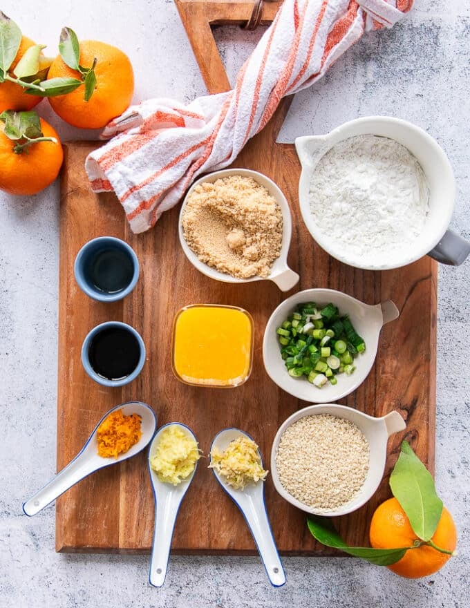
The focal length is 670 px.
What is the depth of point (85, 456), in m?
0.589
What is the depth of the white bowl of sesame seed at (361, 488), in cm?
57.8
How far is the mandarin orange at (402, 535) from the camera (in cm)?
56.4
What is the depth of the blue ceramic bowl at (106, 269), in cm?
58.2
